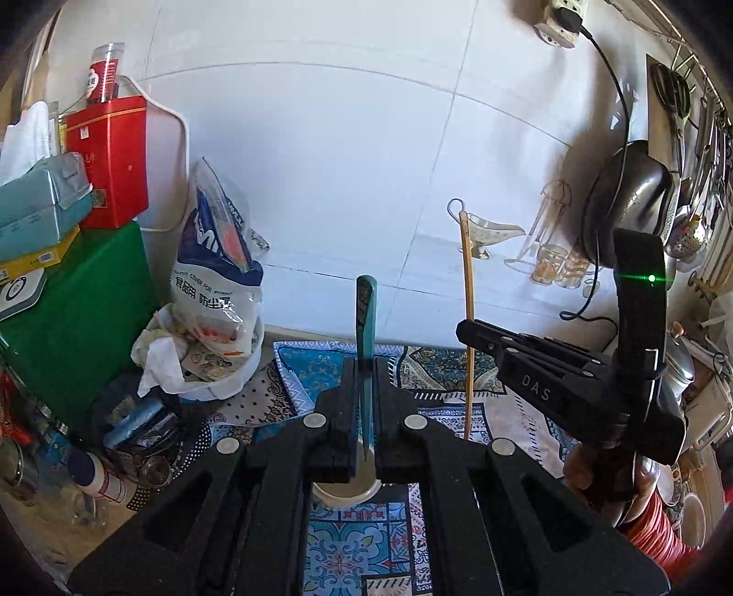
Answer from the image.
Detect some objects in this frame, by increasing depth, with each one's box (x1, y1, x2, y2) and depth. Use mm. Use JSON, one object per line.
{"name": "white cup", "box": [312, 439, 382, 509], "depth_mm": 267}
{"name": "printed plastic bag", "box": [170, 160, 263, 359], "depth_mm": 293}

